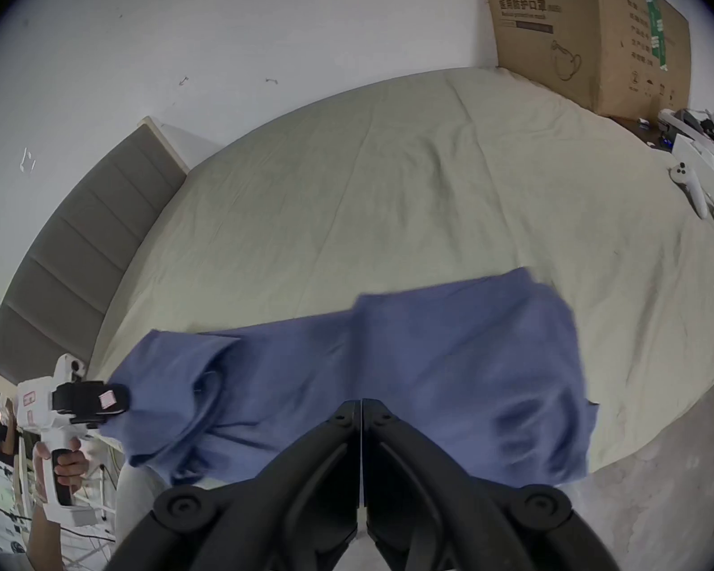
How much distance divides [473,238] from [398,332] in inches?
5.26

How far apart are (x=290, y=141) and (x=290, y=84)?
45.9cm

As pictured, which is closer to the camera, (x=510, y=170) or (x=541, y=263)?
(x=541, y=263)

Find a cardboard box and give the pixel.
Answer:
(580, 32)

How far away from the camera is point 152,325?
1.223ft

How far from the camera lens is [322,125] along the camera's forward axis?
61.3 centimetres

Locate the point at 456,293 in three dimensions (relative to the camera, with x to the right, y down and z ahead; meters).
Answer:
(0.091, 0.007, 0.223)

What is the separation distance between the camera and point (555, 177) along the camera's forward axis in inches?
10.49

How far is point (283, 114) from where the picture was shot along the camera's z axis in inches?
35.11

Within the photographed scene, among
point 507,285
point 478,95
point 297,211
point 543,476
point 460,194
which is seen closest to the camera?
point 543,476

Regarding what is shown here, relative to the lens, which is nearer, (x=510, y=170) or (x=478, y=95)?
(x=510, y=170)

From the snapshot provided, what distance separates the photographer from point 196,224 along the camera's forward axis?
20.92 inches

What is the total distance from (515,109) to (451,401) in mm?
608

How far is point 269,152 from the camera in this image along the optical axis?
62.5cm

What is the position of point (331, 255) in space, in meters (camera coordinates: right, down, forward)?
(-0.031, -0.037, 0.308)

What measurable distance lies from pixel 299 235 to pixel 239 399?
22.8 centimetres

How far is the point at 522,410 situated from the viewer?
0.145 metres

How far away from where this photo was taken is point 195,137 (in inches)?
35.60
